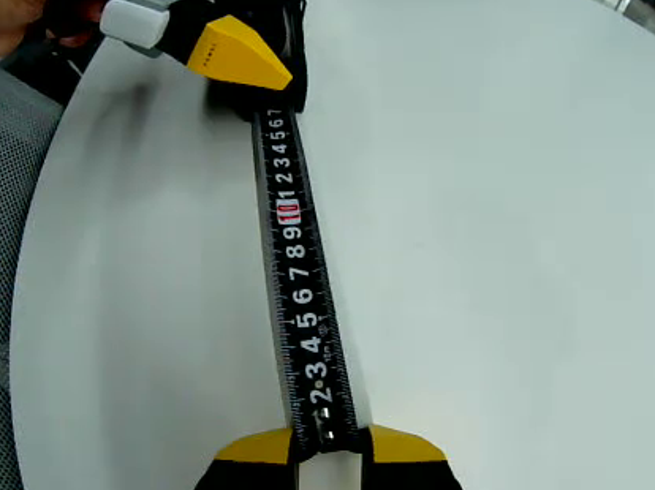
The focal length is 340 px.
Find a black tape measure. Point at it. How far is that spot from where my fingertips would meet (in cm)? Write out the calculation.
Where the fingertips would meet: pixel (340, 415), depth ≈ 12.5 cm
Black tape measure: pixel (307, 340), depth ≈ 11.5 cm
Ahead = object depth - fingertip depth = 11.5 - 12.5 = -1.0 cm
Right of the fingertips ≈ -1.2 cm
Down from the fingertips ≈ -3.4 cm
Straight-line distance = √(ahead² + right² + down²) = √((-1.0)² + (-1.2)² + (-3.4)²) = 3.7 cm
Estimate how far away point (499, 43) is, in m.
0.206
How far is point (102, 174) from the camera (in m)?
0.169
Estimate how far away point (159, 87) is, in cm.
19.5
